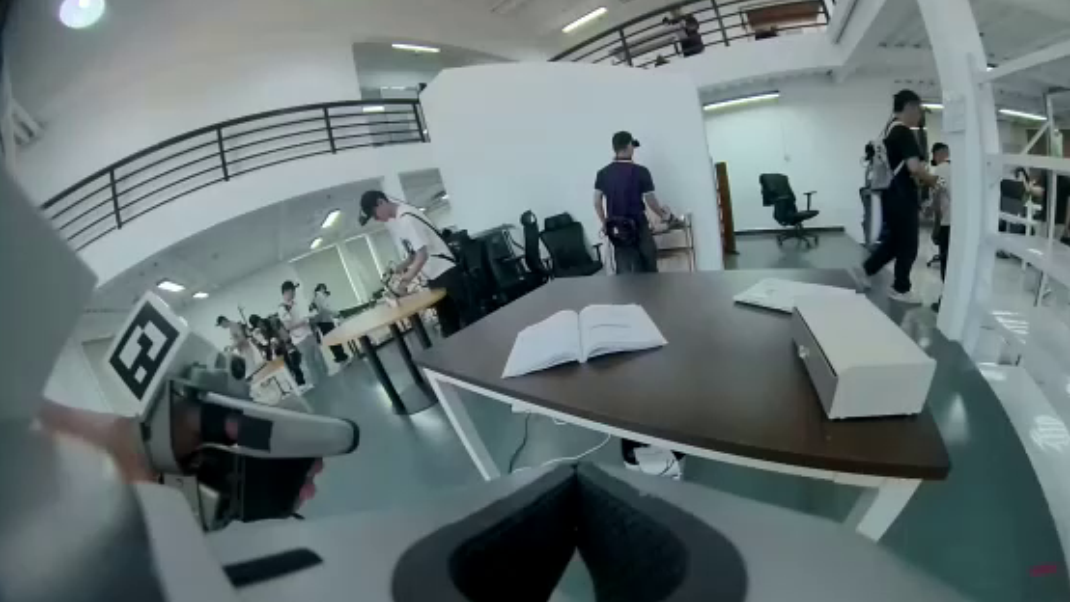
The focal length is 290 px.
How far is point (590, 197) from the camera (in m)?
3.172
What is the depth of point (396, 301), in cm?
199.1
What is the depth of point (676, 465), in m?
0.882
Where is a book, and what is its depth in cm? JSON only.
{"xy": [566, 338], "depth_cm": 70.5}
